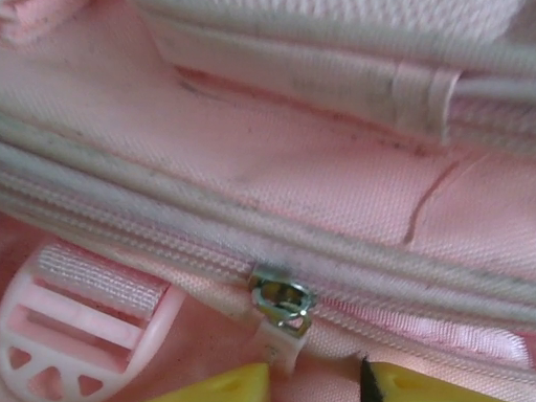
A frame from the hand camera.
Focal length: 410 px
Which way in the image should the pink strap buckle at (x=67, y=331) be dragged so it ends up nearer the metal zip slider at (x=283, y=297), right or left?
Answer: right
In an image editor, if I drag the gripper horizontally until it overlaps the pink strap buckle at (x=67, y=331), which direction, right or left, do I drag?
Answer: left
